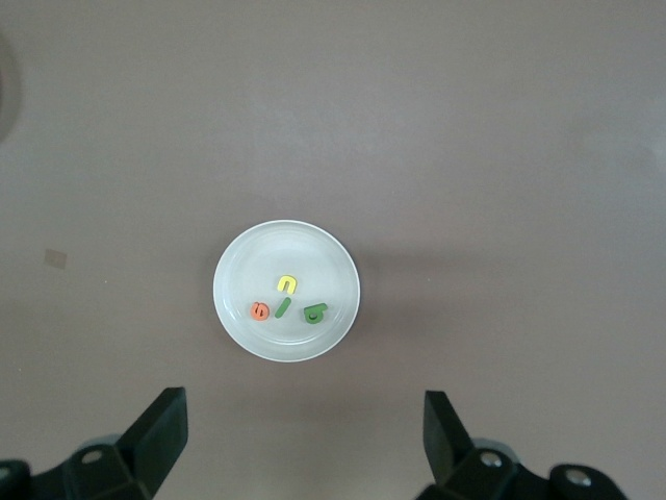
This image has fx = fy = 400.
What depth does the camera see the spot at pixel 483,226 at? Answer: 55.4 centimeters
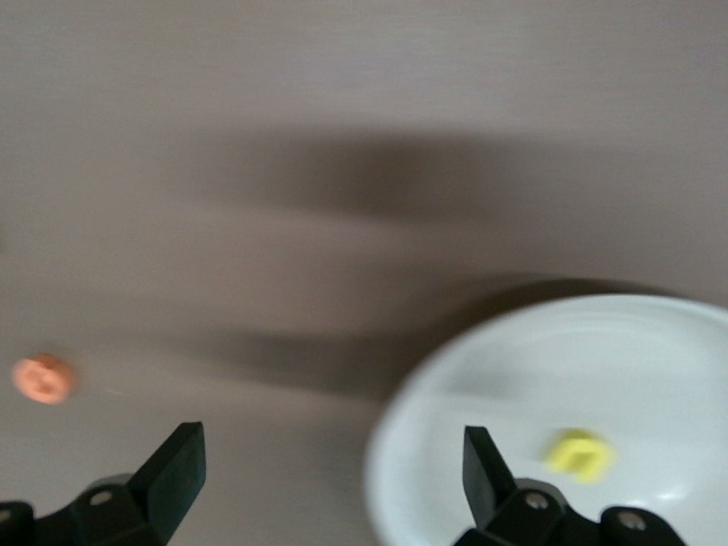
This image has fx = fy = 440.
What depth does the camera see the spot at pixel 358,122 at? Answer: 17.7 centimeters
